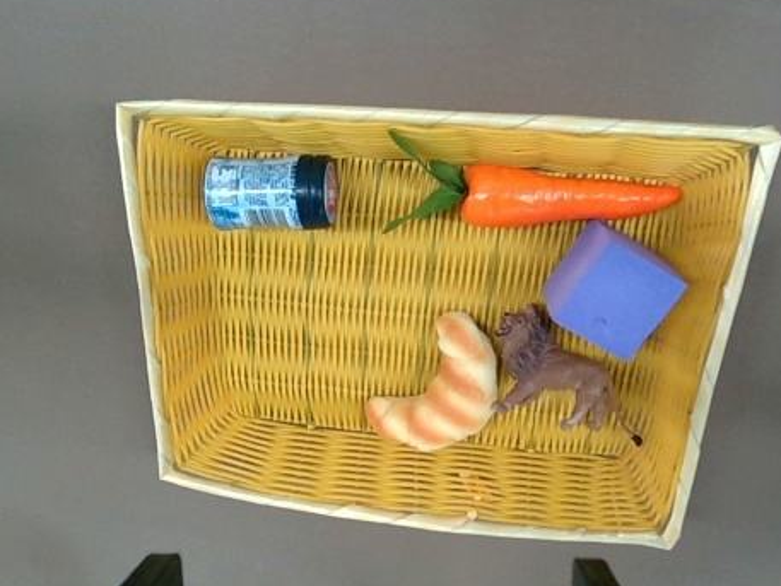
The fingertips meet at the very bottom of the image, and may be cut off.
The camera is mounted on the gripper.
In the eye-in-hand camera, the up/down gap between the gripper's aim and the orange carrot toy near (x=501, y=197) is 11 cm up.
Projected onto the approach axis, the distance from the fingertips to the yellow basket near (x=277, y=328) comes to 35 cm.
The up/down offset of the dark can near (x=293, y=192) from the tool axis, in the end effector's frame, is 12 cm up.
